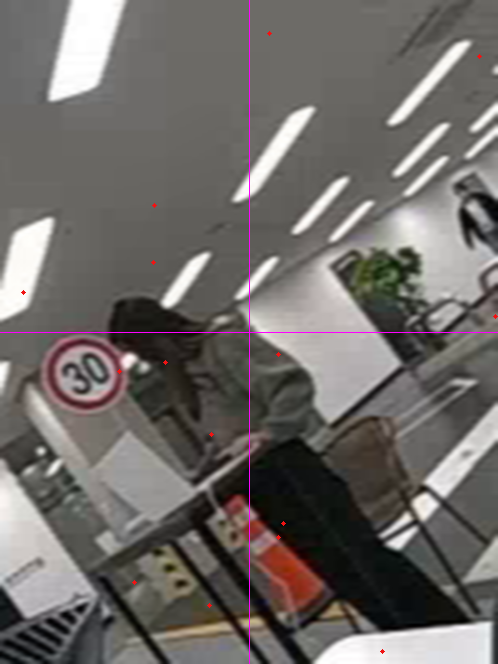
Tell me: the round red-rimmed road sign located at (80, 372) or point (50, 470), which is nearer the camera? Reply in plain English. The round red-rimmed road sign located at (80, 372), by the look of it.
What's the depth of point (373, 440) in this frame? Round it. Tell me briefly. Around 9 feet.
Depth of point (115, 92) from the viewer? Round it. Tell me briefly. Close to 12 feet.
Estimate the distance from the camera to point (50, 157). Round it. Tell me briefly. Somewhere near 12 feet.
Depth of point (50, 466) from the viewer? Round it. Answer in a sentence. I'd say 24 feet.
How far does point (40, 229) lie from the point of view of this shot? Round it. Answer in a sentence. It's about 14 feet away.
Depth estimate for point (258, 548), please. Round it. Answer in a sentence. Its depth is about 12 feet.
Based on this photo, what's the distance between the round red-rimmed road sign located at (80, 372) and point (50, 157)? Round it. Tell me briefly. About 4 feet.
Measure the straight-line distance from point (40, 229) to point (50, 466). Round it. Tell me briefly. Roughly 13 feet.
